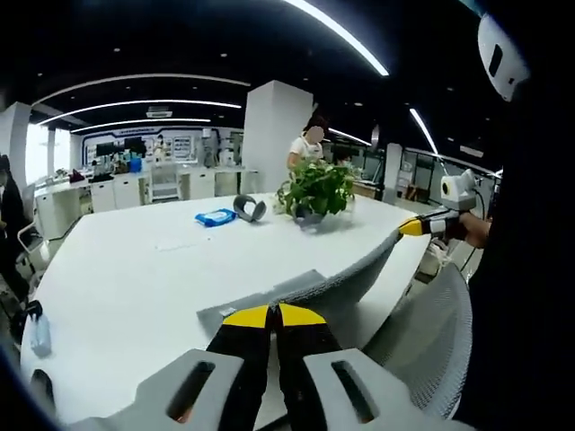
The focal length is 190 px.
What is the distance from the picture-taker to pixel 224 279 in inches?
18.06

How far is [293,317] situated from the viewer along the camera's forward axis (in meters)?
0.090

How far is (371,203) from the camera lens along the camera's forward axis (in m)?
1.586

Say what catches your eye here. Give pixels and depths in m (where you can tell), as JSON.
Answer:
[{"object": "grey roll", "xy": [250, 208]}, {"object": "white table", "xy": [135, 278], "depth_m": 0.379}, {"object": "grey towel", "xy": [346, 278]}, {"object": "blue packet", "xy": [216, 216], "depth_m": 0.822}, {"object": "potted plant", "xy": [316, 190], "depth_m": 0.853}]

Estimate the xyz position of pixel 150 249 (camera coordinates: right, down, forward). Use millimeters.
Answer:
(-437, 103, 528)

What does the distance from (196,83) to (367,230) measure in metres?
4.519

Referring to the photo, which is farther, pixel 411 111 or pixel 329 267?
pixel 411 111

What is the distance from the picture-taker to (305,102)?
3.472 meters

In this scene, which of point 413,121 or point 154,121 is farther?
point 154,121

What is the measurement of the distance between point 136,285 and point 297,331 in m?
0.485

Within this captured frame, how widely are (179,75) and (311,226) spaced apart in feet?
13.225

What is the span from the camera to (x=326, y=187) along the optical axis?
0.832 meters

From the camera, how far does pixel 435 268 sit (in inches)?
33.16

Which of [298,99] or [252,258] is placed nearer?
[252,258]

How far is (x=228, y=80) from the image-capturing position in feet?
10.327

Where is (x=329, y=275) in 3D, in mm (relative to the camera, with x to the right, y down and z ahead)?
(143, 165, 524)

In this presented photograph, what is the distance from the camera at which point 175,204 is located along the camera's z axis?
1017 millimetres

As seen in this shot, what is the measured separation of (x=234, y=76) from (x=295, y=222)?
374.2 cm
